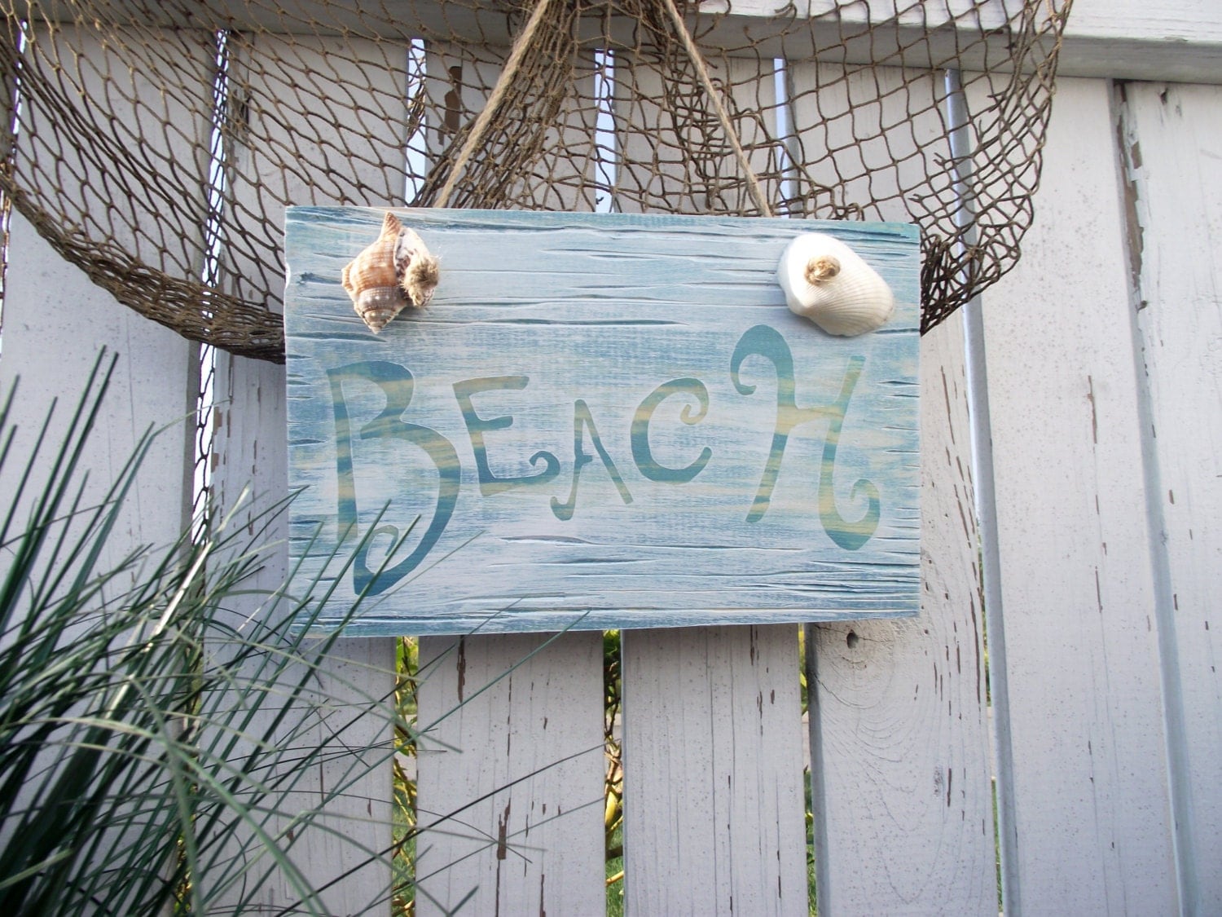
The span of the white scallop shell located at (833,285) from edge to edge is 2.0 inches.
The width of the spiral conch shell located at (390,275) is 2.4 inches.
At its longest, the blue painted wood sign located at (598,428) measures roughly 15.5 inches.
Taking its longest dimension, the white scallop shell located at (833,285) measures about 3.0 inches.
